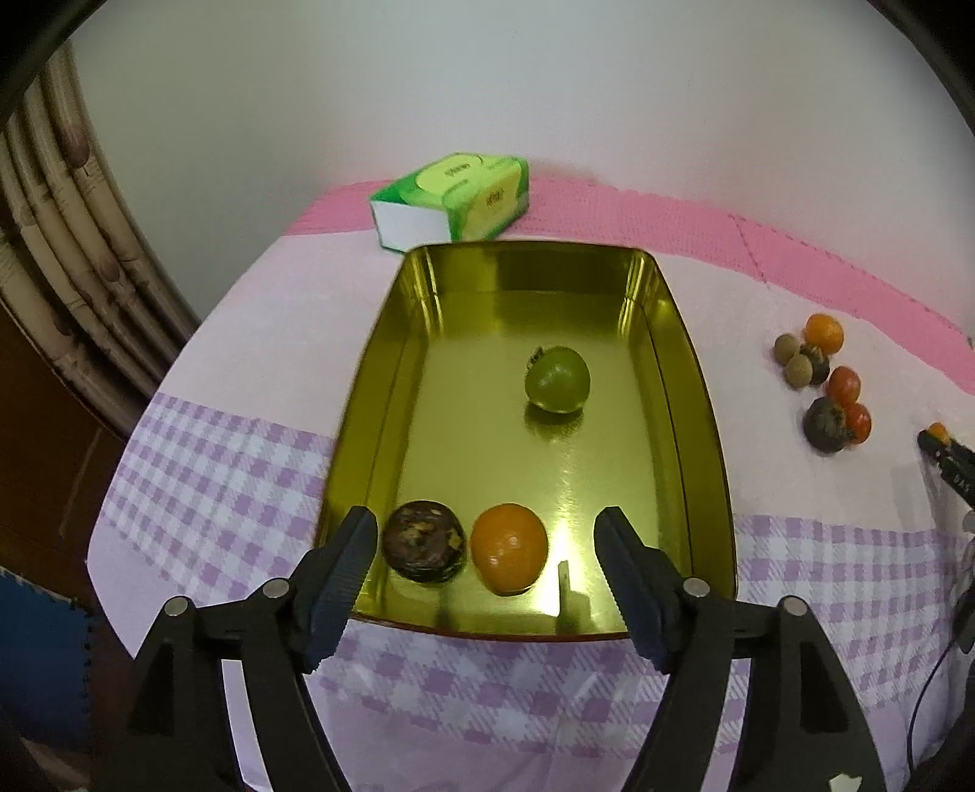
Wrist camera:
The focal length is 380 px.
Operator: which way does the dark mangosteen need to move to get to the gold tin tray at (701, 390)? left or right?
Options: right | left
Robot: right
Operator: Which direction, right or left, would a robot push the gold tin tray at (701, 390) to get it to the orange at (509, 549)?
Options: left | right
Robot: left
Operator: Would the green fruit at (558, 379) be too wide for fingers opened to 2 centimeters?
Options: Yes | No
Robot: Yes
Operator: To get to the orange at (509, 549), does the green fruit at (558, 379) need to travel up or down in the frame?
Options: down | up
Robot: down
